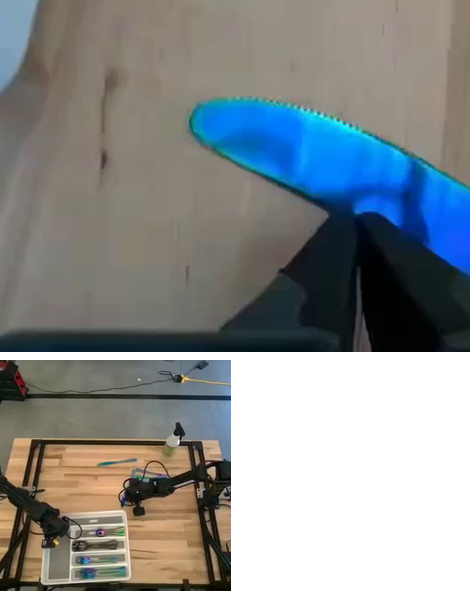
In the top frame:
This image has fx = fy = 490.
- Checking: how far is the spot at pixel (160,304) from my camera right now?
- It's 10.2 cm away.
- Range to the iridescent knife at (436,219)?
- 10.1 cm.
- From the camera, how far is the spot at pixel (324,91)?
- It's about 10.9 cm away.
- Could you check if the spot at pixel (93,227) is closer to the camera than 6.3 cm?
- No
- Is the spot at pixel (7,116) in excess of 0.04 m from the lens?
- Yes
